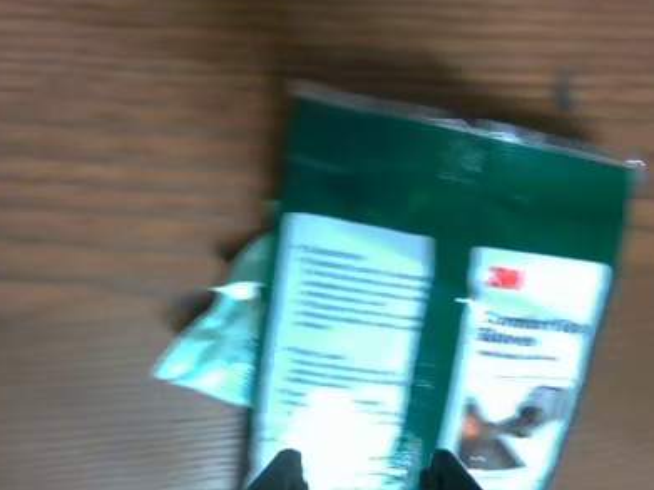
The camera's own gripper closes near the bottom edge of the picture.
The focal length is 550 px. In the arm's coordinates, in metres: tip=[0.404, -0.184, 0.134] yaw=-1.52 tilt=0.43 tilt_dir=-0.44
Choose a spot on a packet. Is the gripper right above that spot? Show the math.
Packet: pixel (452, 218)
Spot straight below the gripper: (295, 360)
Gap right in the image: about 0.056 m
Gap up in the image: about 0.050 m
Image right, in the arm's axes = (cos(yaw), sin(yaw)) = (cos(-1.52), sin(-1.52)) = (0.051, -0.999)
Image up, in the arm's axes = (-sin(yaw), cos(yaw)) = (0.999, 0.051)
Move = gap right * image right + gap up * image up = 0.056 * (0.051, -0.999) + 0.050 * (0.999, 0.051) = (0.053, -0.053) m
New position = tip + move = (0.404, -0.184) + (0.053, -0.053) = (0.457, -0.237) m
Distance to move = sqrt(0.053^2 + (-0.053)^2) = 0.075 m
Lined up (within 0.02 m)? 0.075 >= 0.02, so no
